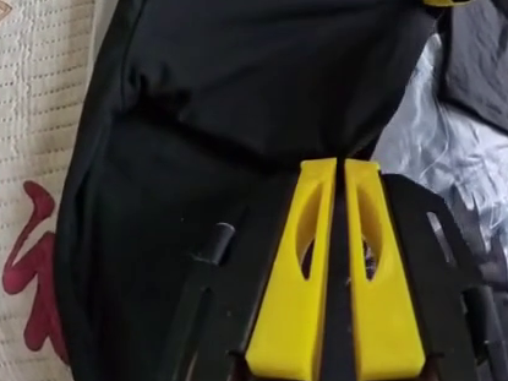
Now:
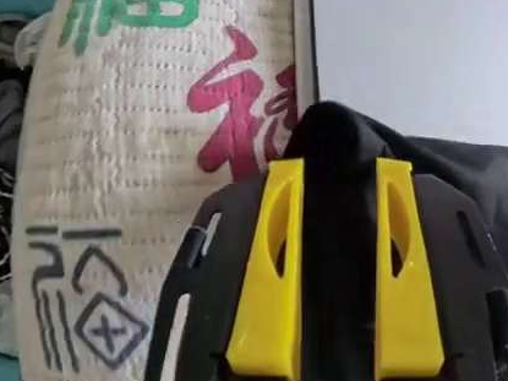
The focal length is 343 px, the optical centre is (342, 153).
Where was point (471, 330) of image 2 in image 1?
on the gripper
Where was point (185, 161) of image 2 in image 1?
[16, 344]
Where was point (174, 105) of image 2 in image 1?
out of view
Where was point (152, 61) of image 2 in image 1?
out of view
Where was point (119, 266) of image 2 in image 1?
out of view
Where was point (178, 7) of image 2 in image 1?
out of view
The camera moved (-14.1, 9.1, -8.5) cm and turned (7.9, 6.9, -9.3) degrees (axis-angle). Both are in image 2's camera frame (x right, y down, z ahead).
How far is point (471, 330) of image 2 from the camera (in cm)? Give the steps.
In image 1: it moves with the camera, so can't triangulate
Estimated depth ≈ 6.5 cm
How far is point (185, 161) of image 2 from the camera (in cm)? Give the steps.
In image 1: (16, 344)
Lens distortion: too large to triangulate
Estimated depth ≈ 17.3 cm
